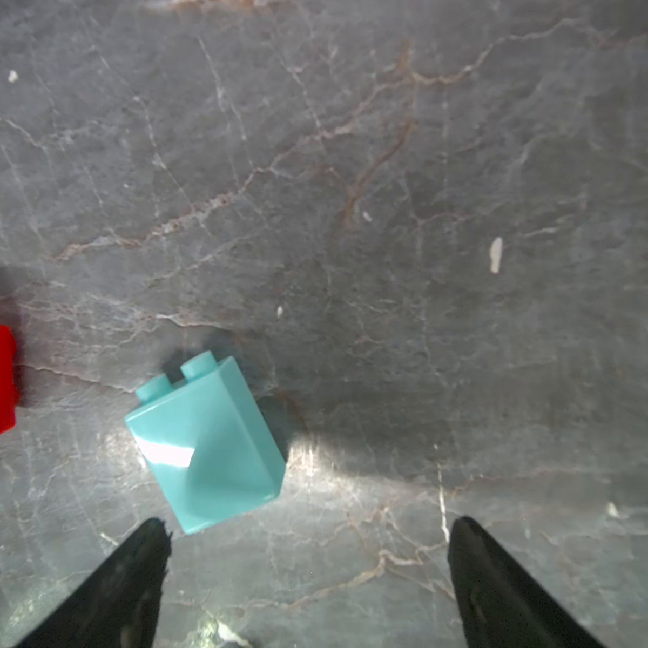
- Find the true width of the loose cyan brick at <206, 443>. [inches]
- About 1.4 inches.
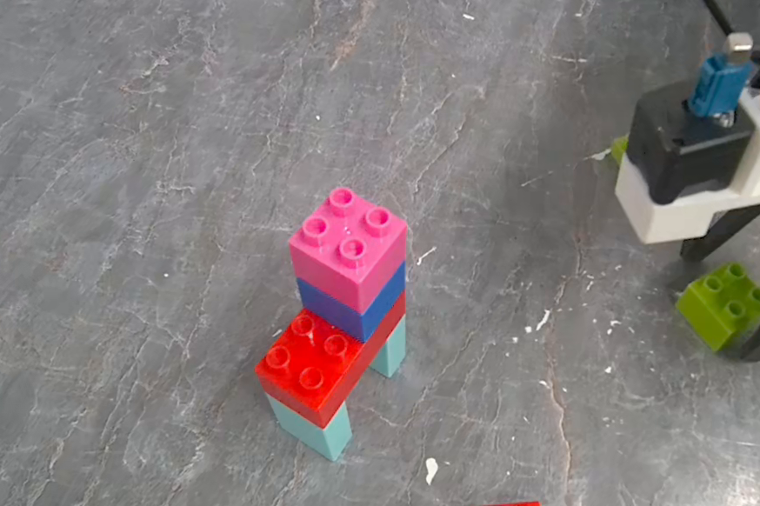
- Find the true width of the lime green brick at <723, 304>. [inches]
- About 1.5 inches.
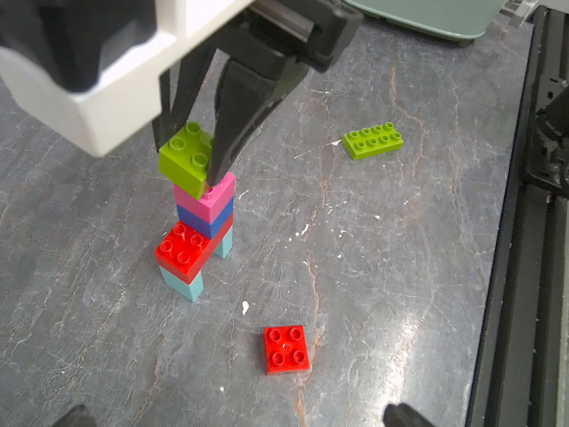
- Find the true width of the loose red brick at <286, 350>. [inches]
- About 1.3 inches.
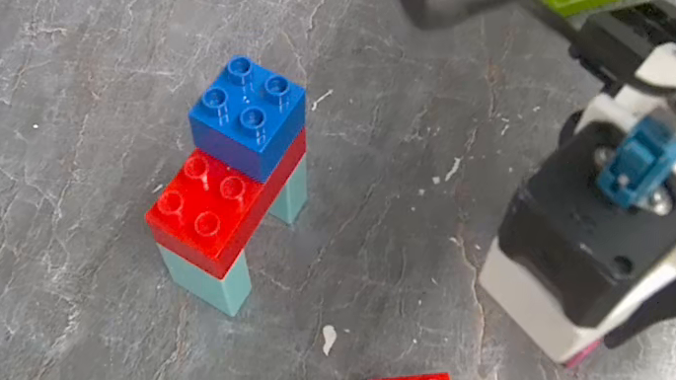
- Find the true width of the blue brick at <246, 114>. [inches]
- About 1.4 inches.
